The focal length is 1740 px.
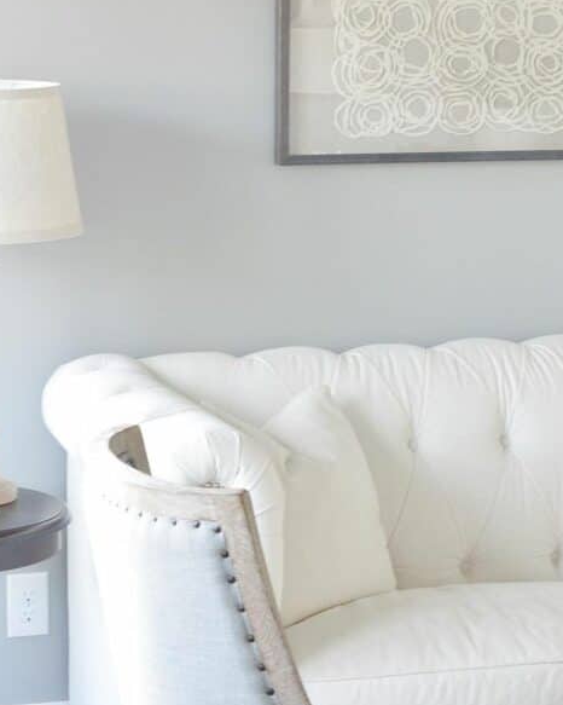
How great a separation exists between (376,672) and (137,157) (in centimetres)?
118

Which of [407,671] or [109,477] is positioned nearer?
[109,477]

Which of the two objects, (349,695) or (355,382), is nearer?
(349,695)

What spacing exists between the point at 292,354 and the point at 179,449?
74cm

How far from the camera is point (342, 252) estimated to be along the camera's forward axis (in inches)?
141

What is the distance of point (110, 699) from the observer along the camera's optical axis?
3109 mm

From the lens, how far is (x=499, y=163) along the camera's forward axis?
11.9 feet

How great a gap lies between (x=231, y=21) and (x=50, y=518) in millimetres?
1091

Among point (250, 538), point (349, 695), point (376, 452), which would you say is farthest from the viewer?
point (376, 452)

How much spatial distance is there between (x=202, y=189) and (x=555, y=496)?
93cm

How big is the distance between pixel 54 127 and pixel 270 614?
56.3 inches

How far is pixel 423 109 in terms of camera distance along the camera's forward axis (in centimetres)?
356

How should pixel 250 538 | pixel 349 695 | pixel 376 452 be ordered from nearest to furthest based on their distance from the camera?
pixel 250 538 < pixel 349 695 < pixel 376 452

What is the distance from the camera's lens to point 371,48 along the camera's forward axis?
11.5ft

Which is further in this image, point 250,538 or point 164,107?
point 164,107

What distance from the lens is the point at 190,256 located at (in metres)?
3.48

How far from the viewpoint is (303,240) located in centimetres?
355

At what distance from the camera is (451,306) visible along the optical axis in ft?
12.0

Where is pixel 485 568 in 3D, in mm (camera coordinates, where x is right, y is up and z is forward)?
(397, -422, 3387)

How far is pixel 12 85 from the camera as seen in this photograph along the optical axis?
322 cm

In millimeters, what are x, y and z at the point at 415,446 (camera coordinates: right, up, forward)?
(260, -184, 3388)

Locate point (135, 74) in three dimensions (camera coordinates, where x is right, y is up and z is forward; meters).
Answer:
(-0.28, 0.54, 3.40)

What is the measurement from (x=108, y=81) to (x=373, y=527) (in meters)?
1.01
